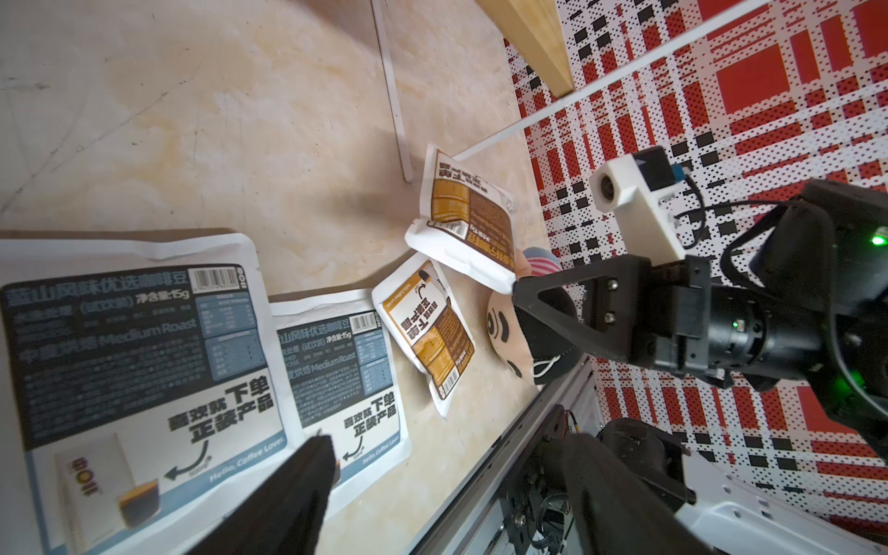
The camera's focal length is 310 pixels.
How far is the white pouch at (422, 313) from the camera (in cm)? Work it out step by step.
Physical size ≈ 10.4 cm
Edges: (396, 270), (461, 375)
Size in the image = √((461 - 396)² + (375 - 270)²) = 123 px
Depth = focal length × physical size / size in the image = 310 × 10.4 / 123 = 26.2 cm
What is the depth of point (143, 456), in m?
0.12
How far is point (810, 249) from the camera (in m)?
0.18
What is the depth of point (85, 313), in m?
0.12
